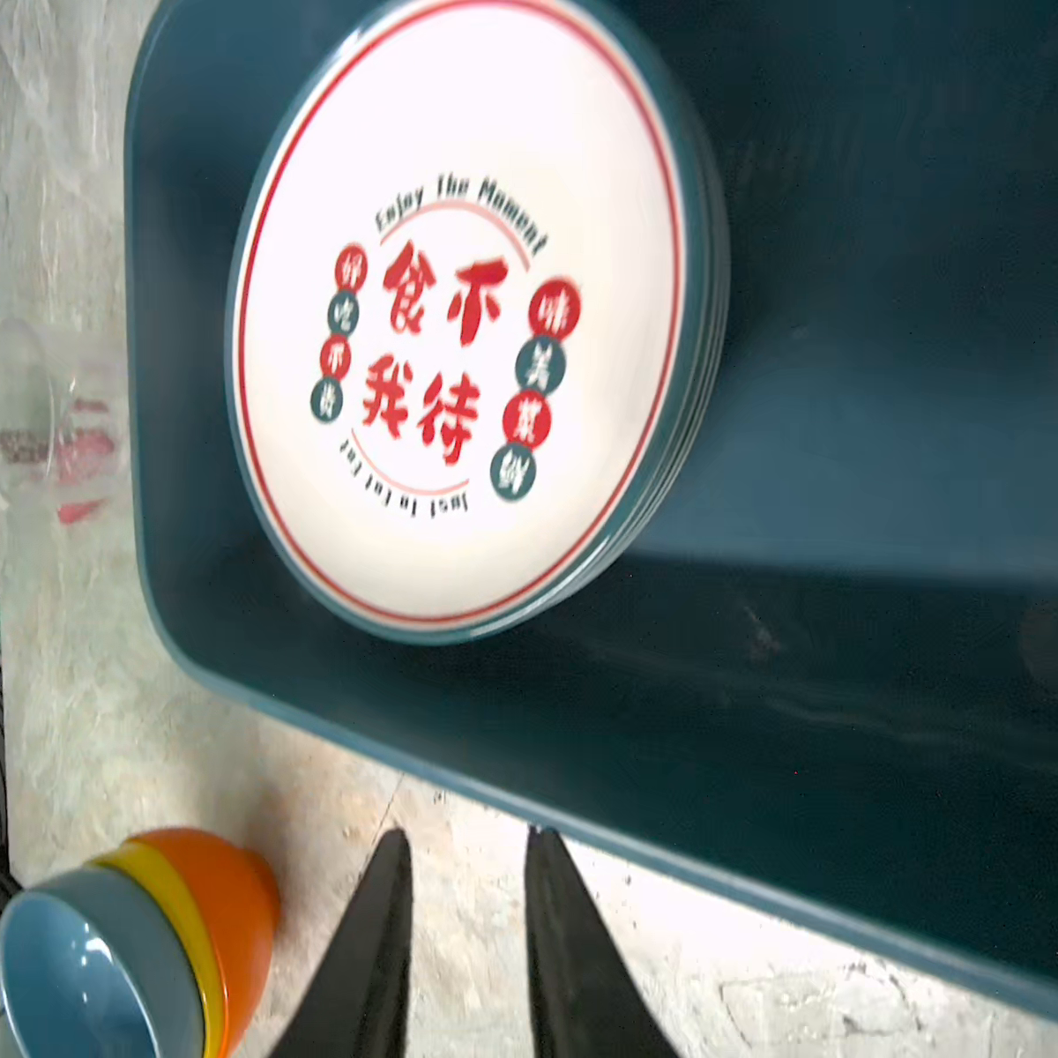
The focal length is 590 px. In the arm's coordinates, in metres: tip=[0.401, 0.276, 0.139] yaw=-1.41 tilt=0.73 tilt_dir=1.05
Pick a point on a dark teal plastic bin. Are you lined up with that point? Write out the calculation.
Dark teal plastic bin: pixel (909, 696)
Where the gripper would land, going straight down: (675, 672)
Offset right in the image ≈ 0.062 m
Offset up in the image ≈ 0.004 m
Image right, in the arm's axes = (cos(yaw), sin(yaw)) = (cos(-1.41), sin(-1.41)) = (0.160, -0.987)
Image up, in the arm's axes = (-sin(yaw), cos(yaw)) = (0.987, 0.160)
Move = offset right × image right + offset up × image up = 0.062 × (0.160, -0.987) + 0.004 × (0.987, 0.160) = (0.014, -0.061) m
Target = tip + move = (0.401, 0.276) + (0.014, -0.061) = (0.415, 0.215) m
Length of the move = √(0.014² + (-0.061)²) = 0.063 m
Lined up (within 0.02 m)? 0.063 ≥ 0.02, so no
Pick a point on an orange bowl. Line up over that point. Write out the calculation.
Orange bowl: pixel (227, 875)
Where the gripper would land, going straight down: (675, 672)
Offset right in the image ≈ -0.214 m
Offset up in the image ≈ -0.125 m
Image right, in the arm's axes = (cos(yaw), sin(yaw)) = (cos(-1.41), sin(-1.41)) = (0.160, -0.987)
Image up, in the arm's axes = (-sin(yaw), cos(yaw)) = (0.987, 0.160)
Move = offset right × image right + offset up × image up = -0.214 × (0.160, -0.987) + (-0.125) × (0.987, 0.160) = (-0.158, 0.191) m
Target = tip + move = (0.401, 0.276) + (-0.158, 0.191) = (0.243, 0.467) m
Length of the move = √((-0.158)² + 0.191²) = 0.248 m
Lined up already (within 0.02 m)? 0.248 ≥ 0.02, so no
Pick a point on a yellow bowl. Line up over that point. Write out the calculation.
Yellow bowl: pixel (138, 861)
Where the gripper would land, going straight down: (675, 672)
Offset right in the image ≈ -0.237 m
Offset up in the image ≈ -0.110 m
Image right, in the arm's axes = (cos(yaw), sin(yaw)) = (cos(-1.41), sin(-1.41)) = (0.160, -0.987)
Image up, in the arm's axes = (-sin(yaw), cos(yaw)) = (0.987, 0.160)
Move = offset right × image right + offset up × image up = -0.237 × (0.160, -0.987) + (-0.110) × (0.987, 0.160) = (-0.146, 0.216) m
Target = tip + move = (0.401, 0.276) + (-0.146, 0.216) = (0.255, 0.492) m
Length of the move = √((-0.146)² + 0.216²) = 0.261 m
Lined up already (within 0.02 m)? 0.261 ≥ 0.02, so no
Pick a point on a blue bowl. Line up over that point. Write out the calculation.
Blue bowl: pixel (98, 986)
Where the gripper would land, going straight down: (675, 672)
Offset right in the image ≈ -0.277 m
Offset up in the image ≈ -0.184 m
Image right, in the arm's axes = (cos(yaw), sin(yaw)) = (cos(-1.41), sin(-1.41)) = (0.160, -0.987)
Image up, in the arm's axes = (-sin(yaw), cos(yaw)) = (0.987, 0.160)
Move = offset right × image right + offset up × image up = -0.277 × (0.160, -0.987) + (-0.184) × (0.987, 0.160) = (-0.226, 0.244) m
Target = tip + move = (0.401, 0.276) + (-0.226, 0.244) = (0.175, 0.520) m
Length of the move = √((-0.226)² + 0.244²) = 0.333 m
Lined up already (within 0.02 m)? 0.333 ≥ 0.02, so no
